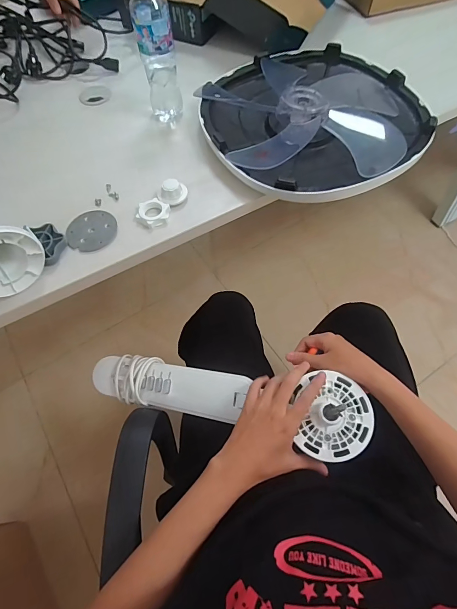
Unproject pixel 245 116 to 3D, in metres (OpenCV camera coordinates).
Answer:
(0.033, -0.368, 0.659)

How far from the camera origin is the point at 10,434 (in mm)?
1158

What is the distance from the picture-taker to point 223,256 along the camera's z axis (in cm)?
146.6

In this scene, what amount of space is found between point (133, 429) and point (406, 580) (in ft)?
1.285

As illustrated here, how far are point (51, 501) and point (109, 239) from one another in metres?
0.955

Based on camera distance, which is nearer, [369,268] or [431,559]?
[431,559]

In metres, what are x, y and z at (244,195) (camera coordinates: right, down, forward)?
(0.028, -0.185, 0.575)

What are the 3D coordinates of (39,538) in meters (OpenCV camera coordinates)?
(-0.570, 0.703, 1.014)

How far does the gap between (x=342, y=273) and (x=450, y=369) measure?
557 mm

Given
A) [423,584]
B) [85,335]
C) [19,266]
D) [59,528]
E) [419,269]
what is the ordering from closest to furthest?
[423,584] → [19,266] → [59,528] → [85,335] → [419,269]

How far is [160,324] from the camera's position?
1370 mm

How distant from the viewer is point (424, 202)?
158.0 cm

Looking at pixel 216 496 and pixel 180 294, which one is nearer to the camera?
pixel 216 496

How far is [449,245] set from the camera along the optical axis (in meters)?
1.512

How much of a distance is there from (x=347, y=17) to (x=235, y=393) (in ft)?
3.316

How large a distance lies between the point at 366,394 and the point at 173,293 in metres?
1.050

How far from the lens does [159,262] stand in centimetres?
143.7

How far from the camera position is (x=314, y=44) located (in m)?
0.931

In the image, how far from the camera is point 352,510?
0.419 metres

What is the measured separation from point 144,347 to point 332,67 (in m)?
1.068

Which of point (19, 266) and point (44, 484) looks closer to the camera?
point (19, 266)

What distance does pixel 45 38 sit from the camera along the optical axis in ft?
2.586

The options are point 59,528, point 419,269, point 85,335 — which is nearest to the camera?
point 59,528
